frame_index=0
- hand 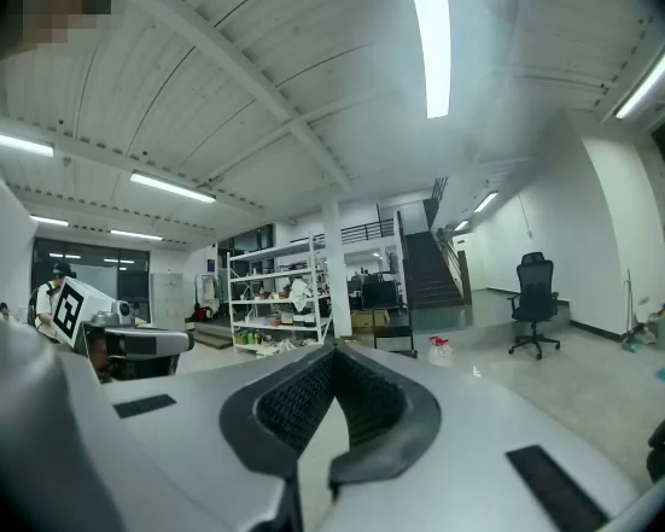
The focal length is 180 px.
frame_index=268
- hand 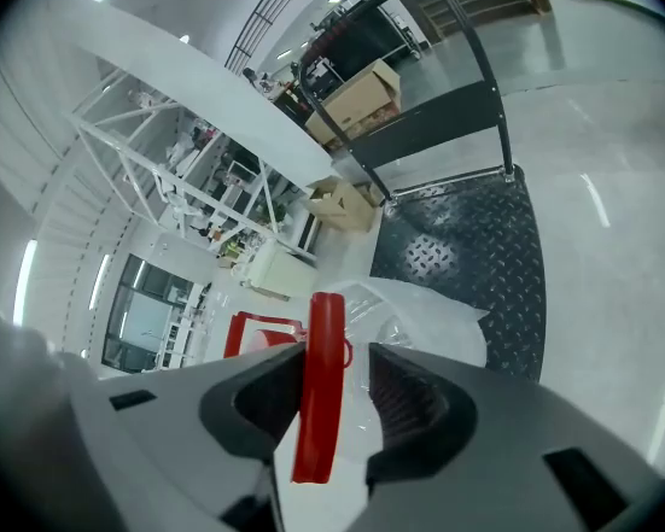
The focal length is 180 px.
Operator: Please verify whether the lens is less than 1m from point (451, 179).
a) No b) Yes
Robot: b) Yes
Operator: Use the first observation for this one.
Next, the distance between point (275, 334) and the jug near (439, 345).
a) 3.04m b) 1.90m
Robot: a) 3.04m
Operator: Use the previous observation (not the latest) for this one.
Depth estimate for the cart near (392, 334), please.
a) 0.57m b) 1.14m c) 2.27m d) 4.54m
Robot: c) 2.27m
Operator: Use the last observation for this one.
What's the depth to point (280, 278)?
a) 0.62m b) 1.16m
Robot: b) 1.16m
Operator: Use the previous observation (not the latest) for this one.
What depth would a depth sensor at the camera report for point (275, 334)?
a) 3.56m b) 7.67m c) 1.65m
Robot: a) 3.56m
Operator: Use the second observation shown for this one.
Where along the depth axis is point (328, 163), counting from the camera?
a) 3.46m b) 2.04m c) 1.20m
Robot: c) 1.20m
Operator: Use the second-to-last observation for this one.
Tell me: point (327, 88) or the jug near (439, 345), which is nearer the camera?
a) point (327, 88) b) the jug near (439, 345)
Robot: a) point (327, 88)
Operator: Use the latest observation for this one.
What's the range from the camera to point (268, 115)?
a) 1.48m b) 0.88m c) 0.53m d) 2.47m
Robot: b) 0.88m
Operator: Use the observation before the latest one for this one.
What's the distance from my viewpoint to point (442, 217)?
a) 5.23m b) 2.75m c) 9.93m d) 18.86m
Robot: a) 5.23m
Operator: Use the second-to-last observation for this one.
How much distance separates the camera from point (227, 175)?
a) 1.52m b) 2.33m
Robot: b) 2.33m
